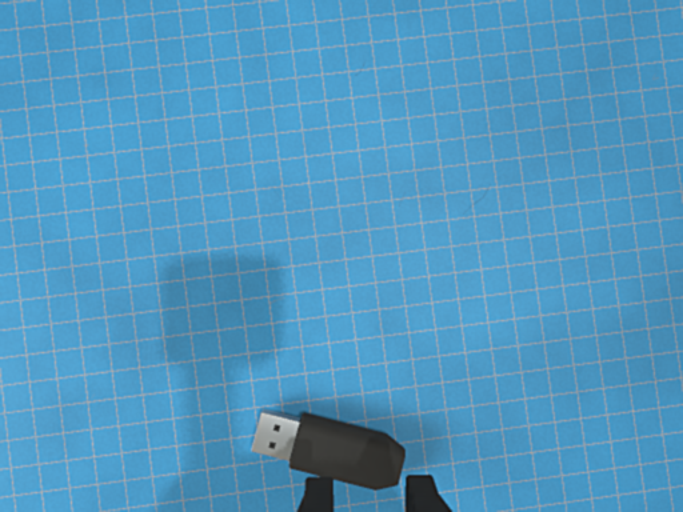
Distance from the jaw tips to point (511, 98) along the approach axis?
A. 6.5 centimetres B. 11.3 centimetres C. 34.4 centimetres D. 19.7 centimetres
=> A. 6.5 centimetres
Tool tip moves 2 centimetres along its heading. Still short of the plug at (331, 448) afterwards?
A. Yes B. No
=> A. Yes
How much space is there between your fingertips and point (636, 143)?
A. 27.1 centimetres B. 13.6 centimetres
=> B. 13.6 centimetres
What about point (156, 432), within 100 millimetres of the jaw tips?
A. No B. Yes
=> B. Yes
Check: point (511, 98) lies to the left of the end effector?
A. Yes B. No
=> B. No
